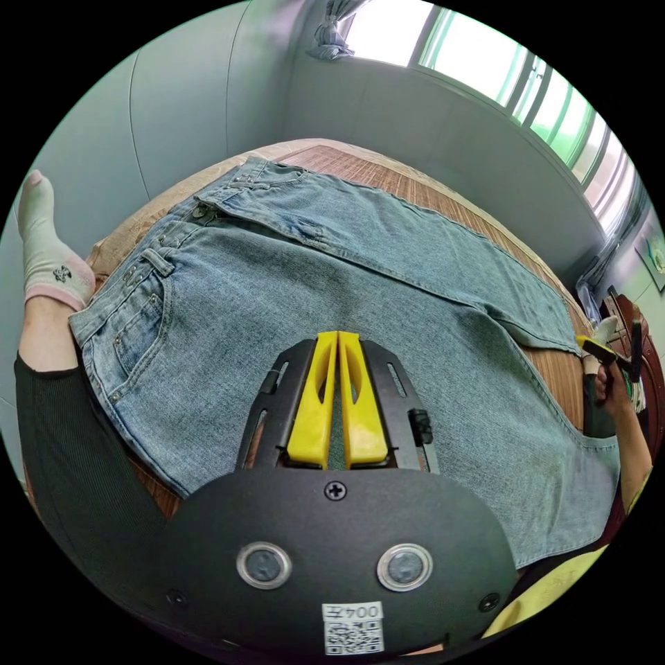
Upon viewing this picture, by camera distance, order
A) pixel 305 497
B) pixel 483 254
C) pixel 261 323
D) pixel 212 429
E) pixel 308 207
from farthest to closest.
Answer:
1. pixel 483 254
2. pixel 308 207
3. pixel 261 323
4. pixel 212 429
5. pixel 305 497

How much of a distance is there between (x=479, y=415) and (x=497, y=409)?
0.124 feet

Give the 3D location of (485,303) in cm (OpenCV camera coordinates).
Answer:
(21.0, -4.9, 22.0)

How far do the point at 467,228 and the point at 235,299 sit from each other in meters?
0.565

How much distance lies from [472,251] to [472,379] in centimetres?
32.0

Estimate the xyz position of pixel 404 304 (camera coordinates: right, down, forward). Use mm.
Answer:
(76, -37, 202)

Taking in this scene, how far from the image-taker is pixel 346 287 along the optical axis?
0.195 metres

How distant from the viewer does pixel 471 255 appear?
0.330m

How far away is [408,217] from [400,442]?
392mm

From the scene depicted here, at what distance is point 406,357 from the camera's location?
175mm

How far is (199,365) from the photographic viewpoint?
0.453ft

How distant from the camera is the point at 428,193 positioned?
1.529 ft

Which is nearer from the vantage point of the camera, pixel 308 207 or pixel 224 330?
pixel 224 330

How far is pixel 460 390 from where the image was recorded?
17.3 cm

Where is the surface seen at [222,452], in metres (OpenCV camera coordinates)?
(-0.085, 0.086, 0.118)

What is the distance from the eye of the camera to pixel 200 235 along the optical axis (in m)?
0.181

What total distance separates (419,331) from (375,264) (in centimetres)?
9.4

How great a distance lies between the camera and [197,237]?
0.588 feet

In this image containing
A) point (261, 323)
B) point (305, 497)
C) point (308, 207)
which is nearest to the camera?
point (305, 497)

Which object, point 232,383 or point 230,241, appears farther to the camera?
point 230,241

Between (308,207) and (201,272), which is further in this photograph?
(308,207)

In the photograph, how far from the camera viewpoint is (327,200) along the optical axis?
29.1cm

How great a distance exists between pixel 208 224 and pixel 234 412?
0.755ft
